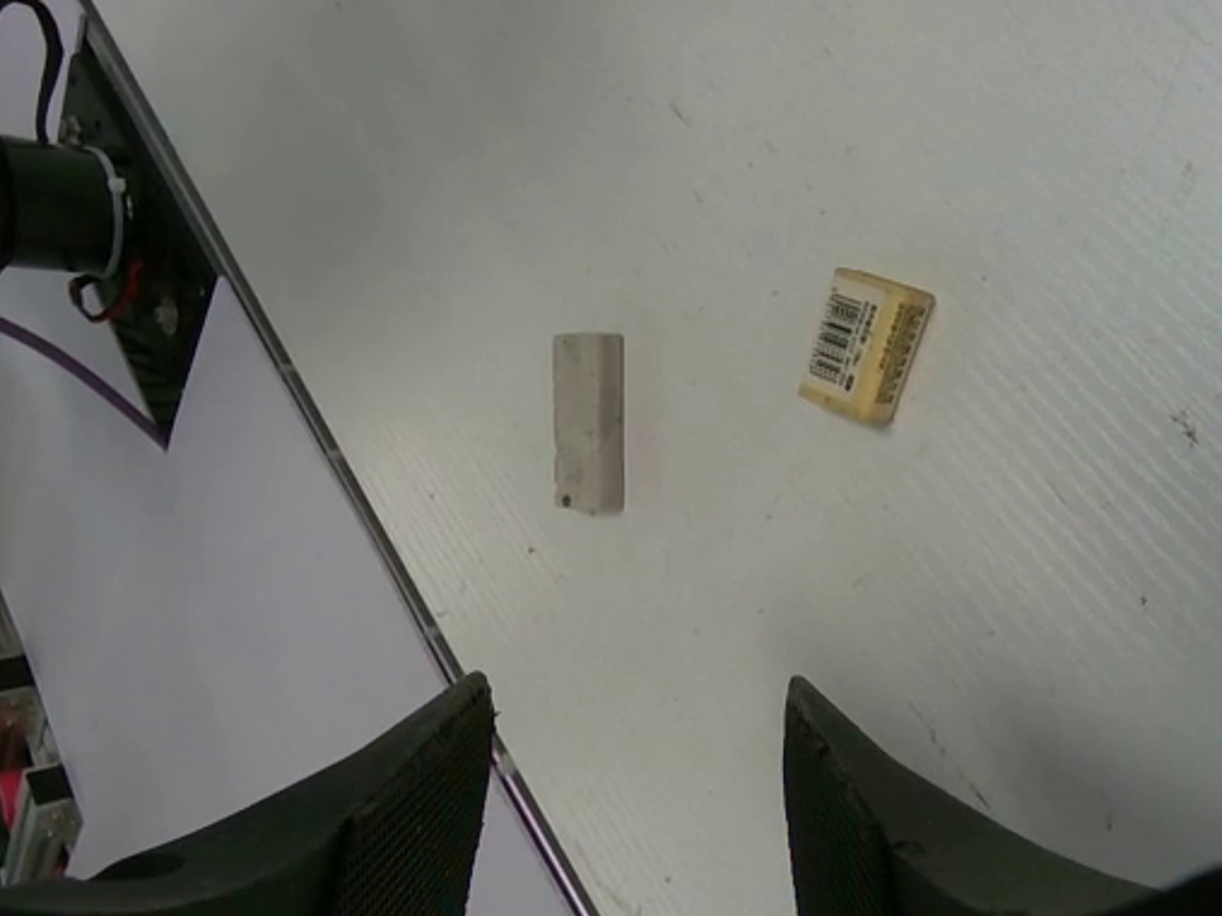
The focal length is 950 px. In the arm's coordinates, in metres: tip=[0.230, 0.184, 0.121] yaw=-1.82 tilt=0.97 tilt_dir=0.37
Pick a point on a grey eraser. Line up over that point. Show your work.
Grey eraser: pixel (586, 360)
Going straight down, the gripper lands at: (945, 610)
Offset right in the picture: about -0.114 m
Offset up in the picture: about 0.065 m
Picture right, in the arm's axes = (cos(yaw), sin(yaw)) = (cos(-1.82), sin(-1.82)) = (-0.247, -0.969)
Picture up, in the arm's axes = (-sin(yaw), cos(yaw)) = (0.969, -0.247)
Move = offset right * picture right + offset up * picture up = -0.114 * (-0.247, -0.969) + 0.065 * (0.969, -0.247) = (0.091, 0.094) m
Goal = tip + move = (0.230, 0.184) + (0.091, 0.094) = (0.321, 0.278) m
Distance to move = sqrt(0.091^2 + 0.094^2) = 0.131 m
Already lined up (within 0.02 m)? 0.131 >= 0.02, so no
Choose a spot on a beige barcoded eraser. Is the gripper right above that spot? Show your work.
Beige barcoded eraser: pixel (876, 319)
Going straight down, the gripper lands at: (945, 610)
Offset right in the picture: about -0.013 m
Offset up in the picture: about 0.069 m
Picture right, in the arm's axes = (cos(yaw), sin(yaw)) = (cos(-1.82), sin(-1.82)) = (-0.247, -0.969)
Picture up, in the arm's axes = (-sin(yaw), cos(yaw)) = (0.969, -0.247)
Move = offset right * picture right + offset up * picture up = -0.013 * (-0.247, -0.969) + 0.069 * (0.969, -0.247) = (0.070, -0.004) m
Goal = tip + move = (0.230, 0.184) + (0.070, -0.004) = (0.300, 0.180) m
Distance to move = sqrt(0.070^2 + (-0.004)^2) = 0.070 m
Lined up (within 0.02 m)? 0.070 >= 0.02, so no
